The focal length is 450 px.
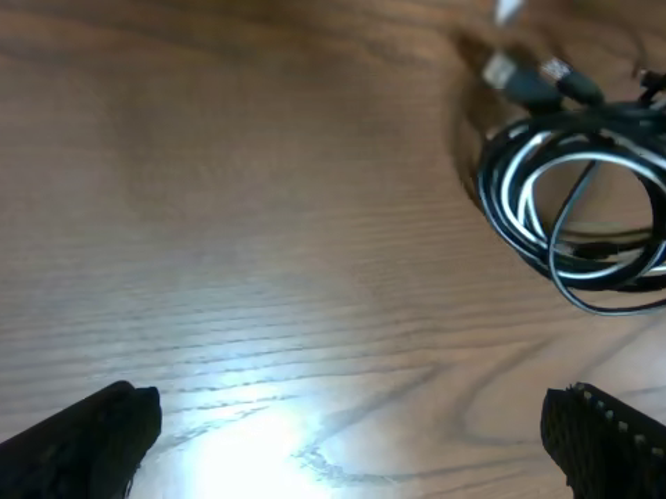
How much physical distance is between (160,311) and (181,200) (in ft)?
0.184

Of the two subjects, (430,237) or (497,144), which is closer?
(497,144)

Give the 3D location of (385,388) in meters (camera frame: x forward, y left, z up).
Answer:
(0.270, -0.032, -0.084)

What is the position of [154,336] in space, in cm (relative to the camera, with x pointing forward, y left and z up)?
(22.8, 8.8, -4.3)

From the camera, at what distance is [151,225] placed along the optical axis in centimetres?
22.1

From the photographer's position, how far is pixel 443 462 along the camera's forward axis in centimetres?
29.0

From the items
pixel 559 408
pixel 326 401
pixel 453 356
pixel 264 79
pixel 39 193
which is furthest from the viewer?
pixel 453 356

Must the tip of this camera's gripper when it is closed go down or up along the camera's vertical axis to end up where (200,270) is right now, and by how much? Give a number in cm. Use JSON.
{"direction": "up", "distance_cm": 2.3}

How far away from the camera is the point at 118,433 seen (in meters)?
0.091

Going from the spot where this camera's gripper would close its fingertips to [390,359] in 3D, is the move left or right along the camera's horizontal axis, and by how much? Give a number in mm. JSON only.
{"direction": "right", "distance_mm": 31}

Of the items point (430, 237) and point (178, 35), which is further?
point (430, 237)

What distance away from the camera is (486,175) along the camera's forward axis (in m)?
0.248

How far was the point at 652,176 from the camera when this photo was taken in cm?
20.5

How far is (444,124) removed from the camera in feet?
0.856

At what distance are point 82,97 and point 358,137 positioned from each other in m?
0.133

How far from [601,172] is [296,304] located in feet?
0.747

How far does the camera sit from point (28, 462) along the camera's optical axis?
67mm

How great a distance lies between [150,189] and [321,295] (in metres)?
0.103

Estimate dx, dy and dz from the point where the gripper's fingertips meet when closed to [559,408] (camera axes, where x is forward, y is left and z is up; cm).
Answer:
(0.1, -4.6, -0.1)

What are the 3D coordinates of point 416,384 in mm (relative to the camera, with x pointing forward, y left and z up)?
(277, -52, -84)

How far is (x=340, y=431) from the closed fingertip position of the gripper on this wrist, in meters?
0.185

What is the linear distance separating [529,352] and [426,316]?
0.284ft

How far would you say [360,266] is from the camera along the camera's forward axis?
25.6cm

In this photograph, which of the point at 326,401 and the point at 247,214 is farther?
the point at 326,401

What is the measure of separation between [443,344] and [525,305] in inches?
2.57

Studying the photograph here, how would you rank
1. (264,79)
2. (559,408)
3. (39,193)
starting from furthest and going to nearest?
(264,79) > (39,193) > (559,408)

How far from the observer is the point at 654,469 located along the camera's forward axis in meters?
0.067
